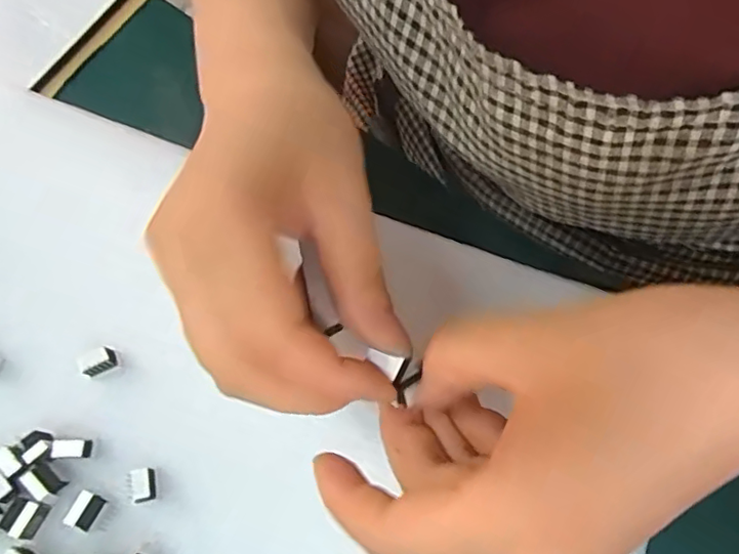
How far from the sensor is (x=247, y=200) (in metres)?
0.171

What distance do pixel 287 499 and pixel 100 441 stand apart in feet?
0.249

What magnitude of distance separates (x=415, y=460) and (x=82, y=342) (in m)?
0.161

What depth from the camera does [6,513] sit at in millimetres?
230

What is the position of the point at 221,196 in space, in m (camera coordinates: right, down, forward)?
(-0.040, -0.022, 0.170)

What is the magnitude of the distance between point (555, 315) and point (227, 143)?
0.350ft

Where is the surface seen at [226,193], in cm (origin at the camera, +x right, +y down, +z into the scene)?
(-3.9, -2.3, 17.1)

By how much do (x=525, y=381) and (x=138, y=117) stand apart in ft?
0.873

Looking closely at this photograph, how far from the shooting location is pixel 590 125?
162 millimetres

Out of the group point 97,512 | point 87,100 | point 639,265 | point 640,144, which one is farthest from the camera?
point 87,100

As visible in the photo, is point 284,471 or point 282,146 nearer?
point 282,146

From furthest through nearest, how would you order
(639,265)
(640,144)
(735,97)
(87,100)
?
1. (87,100)
2. (639,265)
3. (640,144)
4. (735,97)

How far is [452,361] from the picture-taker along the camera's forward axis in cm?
16.4

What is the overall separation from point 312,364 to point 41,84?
0.253m

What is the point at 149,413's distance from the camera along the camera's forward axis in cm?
24.9

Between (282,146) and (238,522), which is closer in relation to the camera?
(282,146)

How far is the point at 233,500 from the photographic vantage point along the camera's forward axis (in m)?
0.233

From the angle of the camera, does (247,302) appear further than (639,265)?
No

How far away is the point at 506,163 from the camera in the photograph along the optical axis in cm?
20.6

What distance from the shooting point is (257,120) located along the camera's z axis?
0.188 m

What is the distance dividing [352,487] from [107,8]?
30.4 cm

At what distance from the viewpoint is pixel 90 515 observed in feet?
0.749

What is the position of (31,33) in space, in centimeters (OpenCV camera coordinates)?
(-17.3, -12.7, 33.7)
